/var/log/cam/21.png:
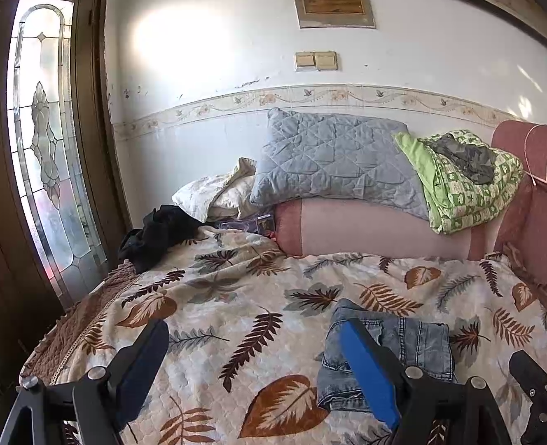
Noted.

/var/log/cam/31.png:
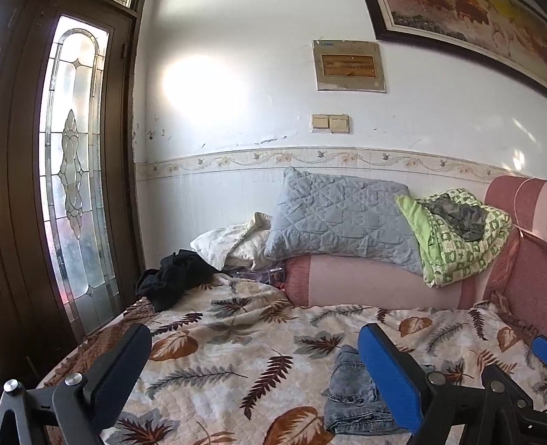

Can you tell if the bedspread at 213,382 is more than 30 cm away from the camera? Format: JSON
{"value": true}
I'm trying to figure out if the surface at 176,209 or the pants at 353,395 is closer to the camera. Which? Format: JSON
{"value": "pants at 353,395"}
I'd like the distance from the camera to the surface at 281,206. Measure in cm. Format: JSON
{"value_cm": 98.7}
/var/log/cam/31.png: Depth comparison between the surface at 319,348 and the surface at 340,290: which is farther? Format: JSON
{"value": "surface at 340,290"}
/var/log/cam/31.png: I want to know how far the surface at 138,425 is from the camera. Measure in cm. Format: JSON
{"value_cm": 31.5}
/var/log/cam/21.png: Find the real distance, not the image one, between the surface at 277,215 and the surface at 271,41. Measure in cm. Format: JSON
{"value_cm": 76.4}
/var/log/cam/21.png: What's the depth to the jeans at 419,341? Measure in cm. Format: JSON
{"value_cm": 37.1}
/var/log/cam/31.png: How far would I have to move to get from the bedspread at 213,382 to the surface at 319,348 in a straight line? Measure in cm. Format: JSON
{"value_cm": 29.8}
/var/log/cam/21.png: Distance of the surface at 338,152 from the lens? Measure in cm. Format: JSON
{"value_cm": 79.7}
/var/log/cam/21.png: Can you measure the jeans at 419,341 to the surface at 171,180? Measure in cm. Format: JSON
{"value_cm": 122.6}
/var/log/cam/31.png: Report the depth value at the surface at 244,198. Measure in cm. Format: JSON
{"value_cm": 122.3}
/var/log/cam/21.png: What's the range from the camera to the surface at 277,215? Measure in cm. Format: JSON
{"value_cm": 87.0}
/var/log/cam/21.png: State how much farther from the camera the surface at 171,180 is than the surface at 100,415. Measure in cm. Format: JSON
{"value_cm": 116.6}
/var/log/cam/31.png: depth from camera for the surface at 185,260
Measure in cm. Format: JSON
{"value_cm": 95.1}
